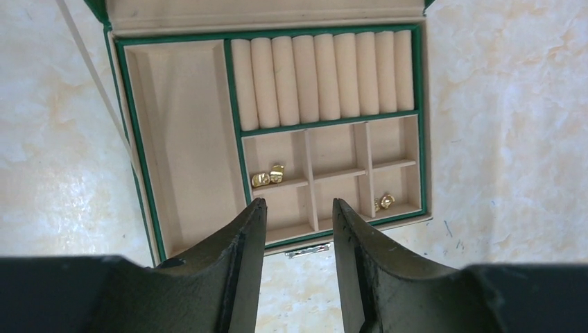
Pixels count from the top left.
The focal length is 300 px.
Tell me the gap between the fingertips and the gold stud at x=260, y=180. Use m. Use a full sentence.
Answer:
Measured at the fingertips, my distance to the gold stud at x=260, y=180 is 0.077 m.
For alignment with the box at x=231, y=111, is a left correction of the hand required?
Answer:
yes
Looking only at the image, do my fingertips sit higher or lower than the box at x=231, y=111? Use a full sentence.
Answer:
In the image, the fingertips appear lower than the box at x=231, y=111.
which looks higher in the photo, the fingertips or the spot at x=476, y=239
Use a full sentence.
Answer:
The fingertips are higher in the photo.
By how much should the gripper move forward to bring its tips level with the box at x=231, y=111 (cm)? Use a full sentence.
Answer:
For the fingertips to be even with the box at x=231, y=111, the arm must advance 7.6 cm.
